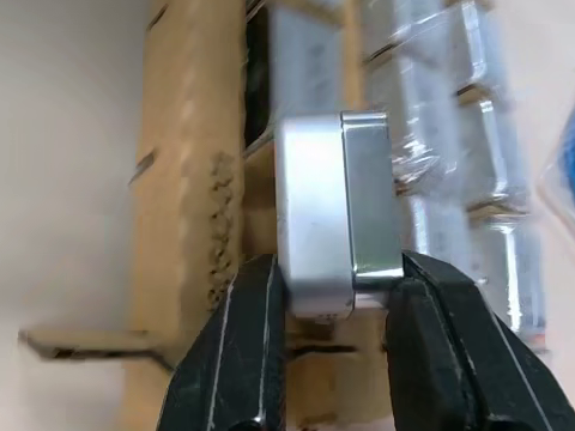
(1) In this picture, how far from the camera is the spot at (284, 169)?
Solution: Its depth is about 9 cm.
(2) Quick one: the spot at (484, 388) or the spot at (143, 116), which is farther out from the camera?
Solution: It would be the spot at (143, 116).
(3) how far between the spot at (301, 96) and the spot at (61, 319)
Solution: That's roughly 8 cm.
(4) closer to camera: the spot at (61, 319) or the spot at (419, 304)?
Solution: That would be the spot at (419, 304).
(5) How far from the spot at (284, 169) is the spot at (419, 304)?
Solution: It's about 3 cm.
